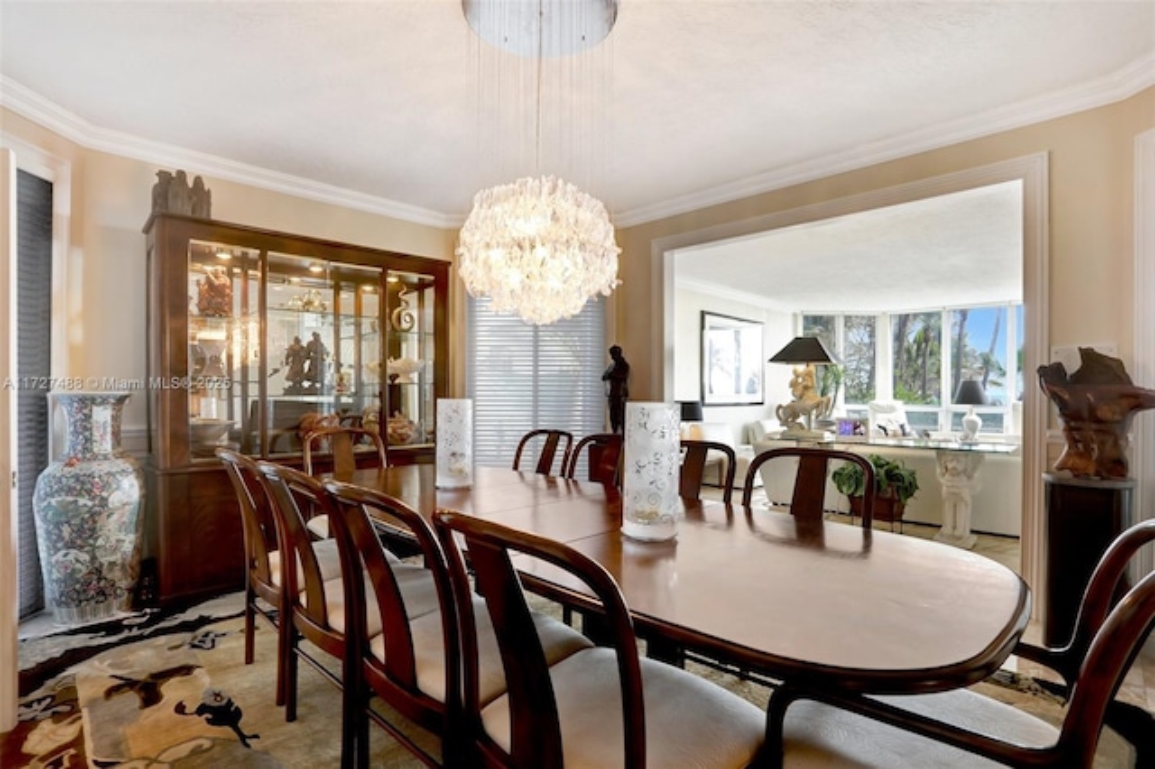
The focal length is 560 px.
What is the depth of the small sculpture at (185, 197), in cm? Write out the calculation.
Edges: (151, 194), (211, 194)
Actual span ≈ 33.2 cm
Apparent span = 211 − 151 = 60 px
Depth = focal length × actual span ÷ apparent span = 560 × 33.2 ÷ 60 = 309.9 cm
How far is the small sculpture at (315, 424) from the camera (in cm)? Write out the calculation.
Edges: (297, 433), (339, 416)
Actual span ≈ 29.4 cm
Apparent span = √((339 − 297)² + (433 − 416)²) = 45 px
Depth = focal length × actual span ÷ apparent span = 560 × 29.4 ÷ 45 = 365.9 cm
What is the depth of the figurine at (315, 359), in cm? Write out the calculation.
Edges: (317, 332), (316, 386)
Actual span ≈ 36.0 cm
Apparent span = √((317 − 316)² + (386 − 332)²) = 54 px
Depth = focal length × actual span ÷ apparent span = 560 × 36.0 ÷ 54 = 373.3 cm
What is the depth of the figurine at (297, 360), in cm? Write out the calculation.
Edges: (296, 335), (294, 390)
Actual span ≈ 35.6 cm
Apparent span = √((296 − 294)² + (390 − 335)²) = 55 px
Depth = focal length × actual span ÷ apparent span = 560 × 35.6 ÷ 55 = 362.5 cm
